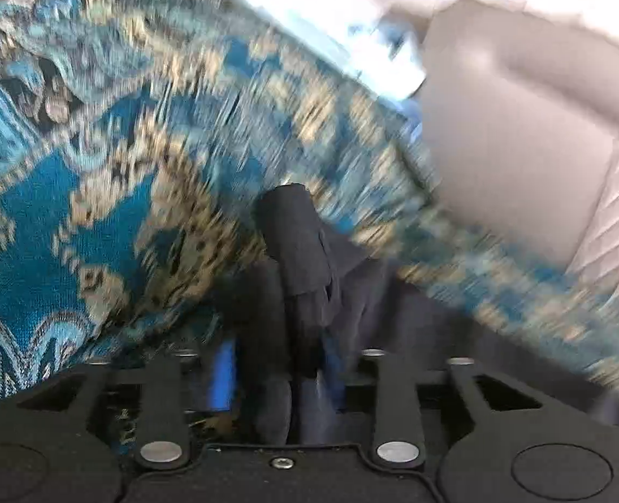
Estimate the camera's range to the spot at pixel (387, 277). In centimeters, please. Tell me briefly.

27cm or so.

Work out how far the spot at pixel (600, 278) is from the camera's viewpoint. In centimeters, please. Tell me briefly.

Depth: 45cm.

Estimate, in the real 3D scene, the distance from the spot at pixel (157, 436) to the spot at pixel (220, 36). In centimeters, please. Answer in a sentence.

They're about 34cm apart.

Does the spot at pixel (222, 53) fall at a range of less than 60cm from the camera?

yep

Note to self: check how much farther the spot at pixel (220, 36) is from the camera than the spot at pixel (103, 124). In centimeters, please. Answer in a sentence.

It's 14cm farther away.

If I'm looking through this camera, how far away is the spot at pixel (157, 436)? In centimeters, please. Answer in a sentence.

It's about 6cm away.

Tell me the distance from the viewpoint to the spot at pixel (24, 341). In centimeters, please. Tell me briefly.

Close to 13cm.

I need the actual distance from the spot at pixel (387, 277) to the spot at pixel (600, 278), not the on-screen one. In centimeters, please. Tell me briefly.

~39cm

